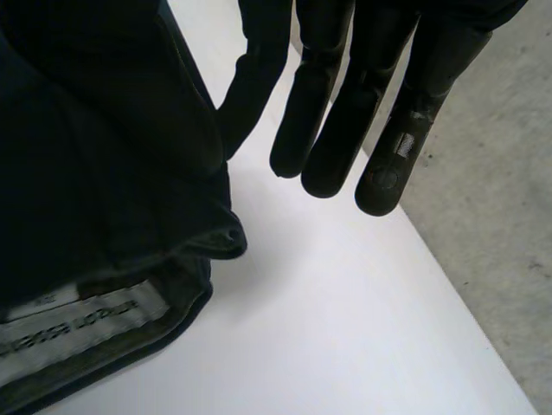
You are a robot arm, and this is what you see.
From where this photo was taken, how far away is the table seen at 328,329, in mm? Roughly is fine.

219

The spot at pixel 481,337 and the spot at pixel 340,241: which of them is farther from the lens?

spot at pixel 481,337

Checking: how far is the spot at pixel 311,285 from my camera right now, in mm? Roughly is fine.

234

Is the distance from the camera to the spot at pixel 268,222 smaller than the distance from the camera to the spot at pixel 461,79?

Yes.

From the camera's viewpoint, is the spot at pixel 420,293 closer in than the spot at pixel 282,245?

No.

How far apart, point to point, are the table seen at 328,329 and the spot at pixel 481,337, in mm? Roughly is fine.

377

